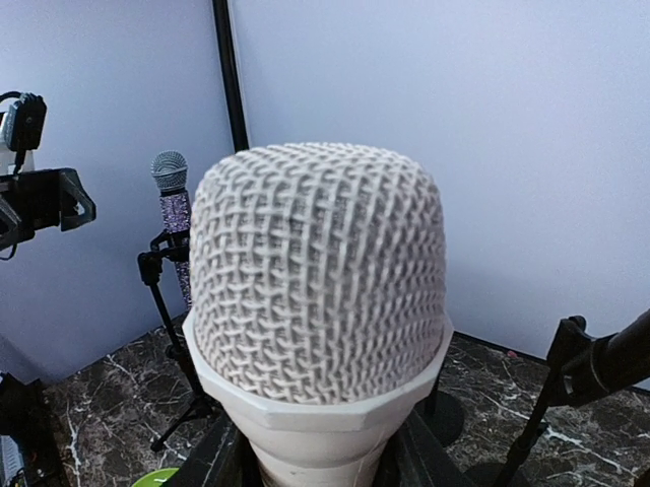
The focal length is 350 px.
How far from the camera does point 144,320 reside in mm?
806

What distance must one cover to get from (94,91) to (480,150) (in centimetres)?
77.4

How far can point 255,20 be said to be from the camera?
2.355 ft

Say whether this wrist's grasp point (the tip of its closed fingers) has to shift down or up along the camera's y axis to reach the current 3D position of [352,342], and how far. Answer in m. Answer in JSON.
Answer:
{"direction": "up", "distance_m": 0.036}

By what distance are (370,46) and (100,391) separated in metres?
0.86

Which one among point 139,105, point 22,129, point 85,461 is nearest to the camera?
point 85,461

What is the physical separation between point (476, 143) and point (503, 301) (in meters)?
0.29

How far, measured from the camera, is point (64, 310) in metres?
0.64

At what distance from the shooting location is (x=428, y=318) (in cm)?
6.2

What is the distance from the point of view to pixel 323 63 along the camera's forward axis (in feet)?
2.13

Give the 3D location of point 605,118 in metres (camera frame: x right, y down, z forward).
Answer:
(0.409, -0.178, 0.349)

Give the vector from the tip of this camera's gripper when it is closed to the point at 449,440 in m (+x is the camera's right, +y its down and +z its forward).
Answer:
(0.192, 0.230, 0.327)

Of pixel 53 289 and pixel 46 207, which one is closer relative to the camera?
pixel 46 207

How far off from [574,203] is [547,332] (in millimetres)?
246

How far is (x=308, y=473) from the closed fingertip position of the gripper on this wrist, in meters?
0.03

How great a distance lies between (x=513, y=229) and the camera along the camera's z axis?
1.703 ft

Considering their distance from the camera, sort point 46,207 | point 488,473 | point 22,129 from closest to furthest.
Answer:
1. point 488,473
2. point 22,129
3. point 46,207

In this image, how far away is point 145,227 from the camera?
0.77 metres

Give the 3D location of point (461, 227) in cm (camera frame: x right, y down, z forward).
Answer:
(26.2, -3.0, 58.8)

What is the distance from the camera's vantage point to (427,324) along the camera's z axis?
0.06 meters

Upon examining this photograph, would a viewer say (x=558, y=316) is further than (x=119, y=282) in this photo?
No

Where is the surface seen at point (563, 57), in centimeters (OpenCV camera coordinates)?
(35.2, -26.6, 35.8)

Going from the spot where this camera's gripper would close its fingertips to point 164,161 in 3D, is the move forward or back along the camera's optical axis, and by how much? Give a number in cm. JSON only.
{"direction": "forward", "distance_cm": 32.5}

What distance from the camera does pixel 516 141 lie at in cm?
46.1

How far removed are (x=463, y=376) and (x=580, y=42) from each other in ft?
1.85

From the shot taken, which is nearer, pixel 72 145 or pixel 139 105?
pixel 72 145

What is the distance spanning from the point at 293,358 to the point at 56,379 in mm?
903
